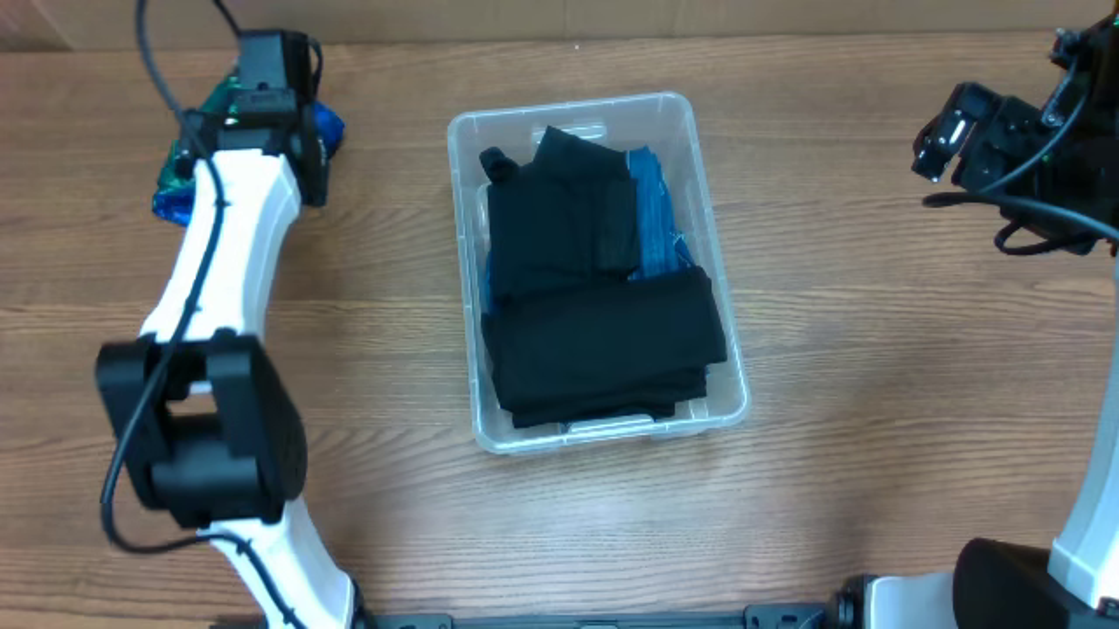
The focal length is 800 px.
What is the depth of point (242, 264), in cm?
51.5
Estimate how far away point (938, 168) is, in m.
0.560
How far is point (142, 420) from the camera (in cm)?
46.6
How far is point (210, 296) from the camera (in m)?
0.494
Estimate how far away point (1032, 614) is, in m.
0.409
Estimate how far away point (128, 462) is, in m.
0.477
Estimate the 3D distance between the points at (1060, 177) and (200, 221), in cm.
54.5
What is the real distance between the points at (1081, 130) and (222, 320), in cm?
53.0
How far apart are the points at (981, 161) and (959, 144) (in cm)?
2.4
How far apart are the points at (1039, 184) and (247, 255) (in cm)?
50.5
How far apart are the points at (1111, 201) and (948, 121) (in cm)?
15.3
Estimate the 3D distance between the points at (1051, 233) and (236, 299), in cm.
54.3
